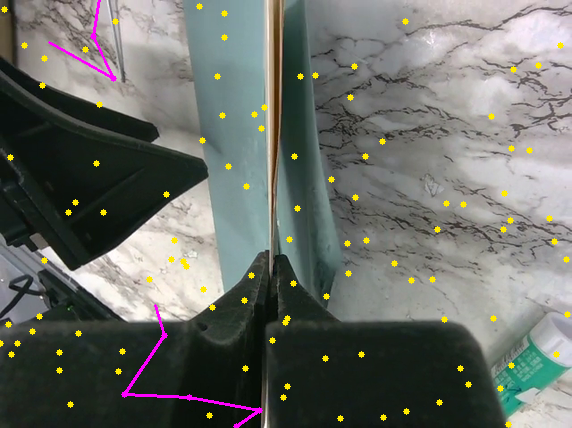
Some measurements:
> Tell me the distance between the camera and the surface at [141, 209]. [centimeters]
18.6
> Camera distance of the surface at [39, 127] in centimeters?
14.3
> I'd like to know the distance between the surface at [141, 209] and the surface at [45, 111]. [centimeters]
6.5
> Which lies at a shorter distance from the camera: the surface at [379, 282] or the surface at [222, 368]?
surface at [222, 368]
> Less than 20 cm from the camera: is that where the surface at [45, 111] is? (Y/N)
Y
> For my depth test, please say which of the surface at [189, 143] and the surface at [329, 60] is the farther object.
surface at [189, 143]
